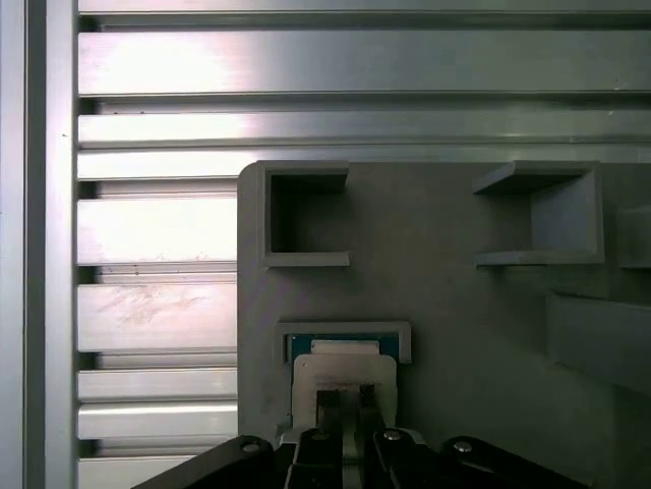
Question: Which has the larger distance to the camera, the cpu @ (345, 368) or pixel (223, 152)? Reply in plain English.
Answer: From the camera's viewpoint, the farther of the cpu @ (345, 368) and pixel (223, 152) is pixel (223, 152).

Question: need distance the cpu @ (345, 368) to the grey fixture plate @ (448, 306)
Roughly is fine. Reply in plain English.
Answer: The cpu @ (345, 368) and the grey fixture plate @ (448, 306) sit about 2 inches from each other.

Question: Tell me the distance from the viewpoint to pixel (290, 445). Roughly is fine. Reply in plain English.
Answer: From the lens, pixel (290, 445) is about 4 inches away.

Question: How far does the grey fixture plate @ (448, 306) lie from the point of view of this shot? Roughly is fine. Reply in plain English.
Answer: In this image, the depth of the grey fixture plate @ (448, 306) is roughly 7 inches.

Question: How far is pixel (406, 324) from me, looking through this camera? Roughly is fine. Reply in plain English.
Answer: By my estimate, pixel (406, 324) is 7 inches from the camera.

